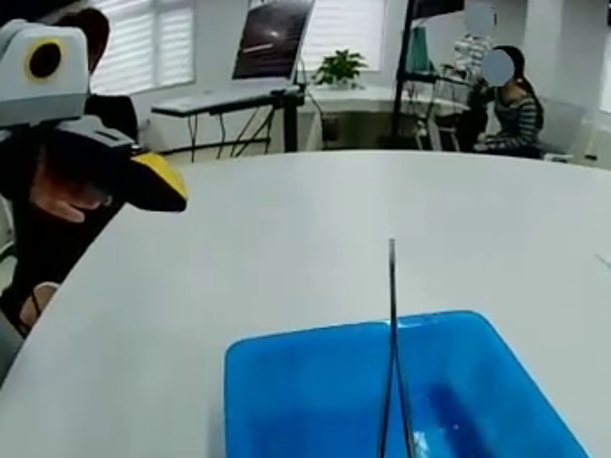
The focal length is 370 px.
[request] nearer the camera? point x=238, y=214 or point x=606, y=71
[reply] point x=238, y=214
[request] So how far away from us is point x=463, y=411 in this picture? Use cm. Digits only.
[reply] 15.7
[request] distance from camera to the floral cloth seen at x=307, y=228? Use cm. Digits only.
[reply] Not in the image.
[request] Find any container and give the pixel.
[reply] x=301, y=421
